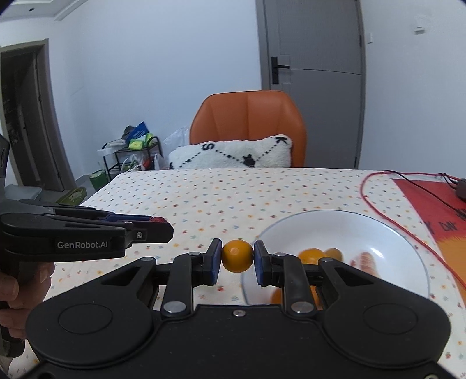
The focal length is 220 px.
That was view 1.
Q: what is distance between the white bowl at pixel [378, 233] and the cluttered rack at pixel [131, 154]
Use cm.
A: 211.2
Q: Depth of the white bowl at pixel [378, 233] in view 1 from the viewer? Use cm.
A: 24.0
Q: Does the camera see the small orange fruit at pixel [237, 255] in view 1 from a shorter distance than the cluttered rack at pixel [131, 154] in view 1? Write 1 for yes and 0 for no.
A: 1
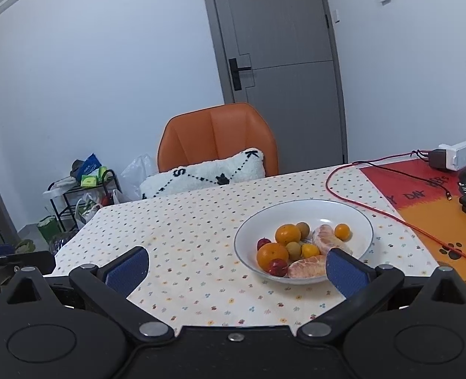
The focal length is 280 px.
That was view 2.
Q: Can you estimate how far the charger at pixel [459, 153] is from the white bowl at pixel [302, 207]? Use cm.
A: 42.1
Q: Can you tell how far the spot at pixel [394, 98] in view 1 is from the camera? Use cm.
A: 103.1
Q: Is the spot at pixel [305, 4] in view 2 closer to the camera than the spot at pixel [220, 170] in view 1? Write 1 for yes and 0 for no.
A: 0
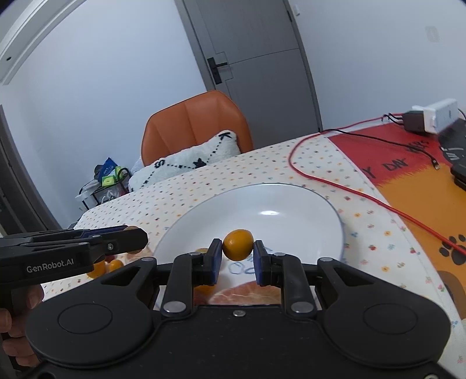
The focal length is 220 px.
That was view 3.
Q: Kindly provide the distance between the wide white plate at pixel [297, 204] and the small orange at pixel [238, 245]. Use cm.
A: 14.7
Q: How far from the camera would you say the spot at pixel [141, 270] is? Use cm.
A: 7.7
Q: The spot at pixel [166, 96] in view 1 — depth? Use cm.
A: 179.3
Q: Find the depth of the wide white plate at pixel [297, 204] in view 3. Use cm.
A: 25.5
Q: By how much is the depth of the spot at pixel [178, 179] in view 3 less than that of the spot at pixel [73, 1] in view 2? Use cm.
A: 109.6
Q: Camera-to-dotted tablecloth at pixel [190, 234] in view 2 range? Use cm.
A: 53.6
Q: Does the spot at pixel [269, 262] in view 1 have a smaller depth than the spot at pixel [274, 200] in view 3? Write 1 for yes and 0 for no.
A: 1
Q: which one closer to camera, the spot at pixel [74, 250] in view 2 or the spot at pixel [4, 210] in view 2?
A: spot at pixel [74, 250] in view 2
